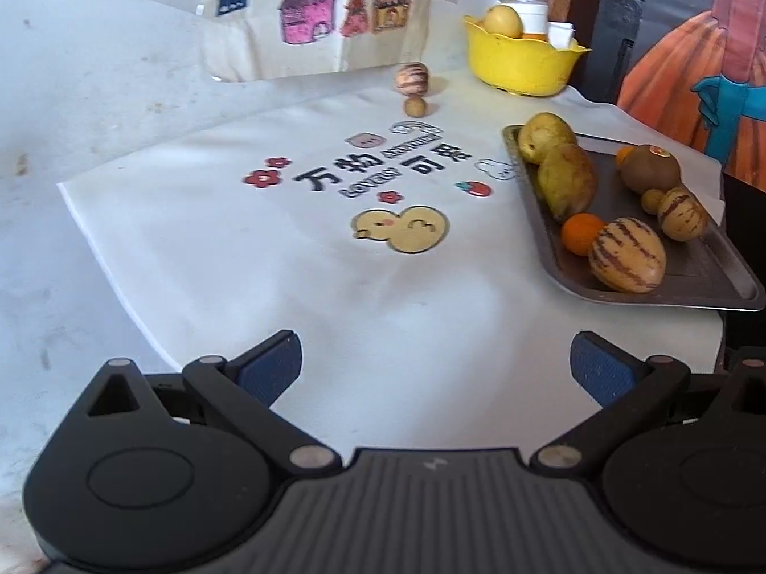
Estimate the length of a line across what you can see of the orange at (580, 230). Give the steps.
True size ≈ 3.1 cm
Edge pixels: (568, 250), (591, 214)
Size in the image = √((591 − 568)² + (250 − 214)²) = 43 px
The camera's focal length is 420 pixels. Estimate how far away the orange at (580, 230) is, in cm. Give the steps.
Distance = focal length × true size ÷ size in the image = 420 × 3.1 ÷ 43 = 30.3 cm
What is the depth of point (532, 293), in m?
0.258
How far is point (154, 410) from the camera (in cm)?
6.3
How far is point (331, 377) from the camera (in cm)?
18.5
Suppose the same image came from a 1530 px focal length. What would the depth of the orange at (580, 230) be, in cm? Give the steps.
Distance = focal length × true size ÷ size in the image = 1530 × 3.1 ÷ 43 = 110.3 cm
